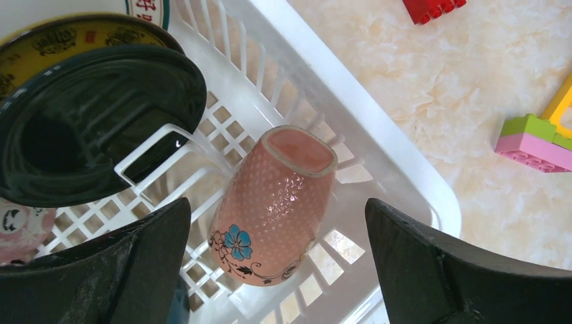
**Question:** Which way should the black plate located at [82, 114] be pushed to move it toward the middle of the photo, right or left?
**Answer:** Right

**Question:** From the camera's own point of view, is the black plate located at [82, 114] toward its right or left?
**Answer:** Left

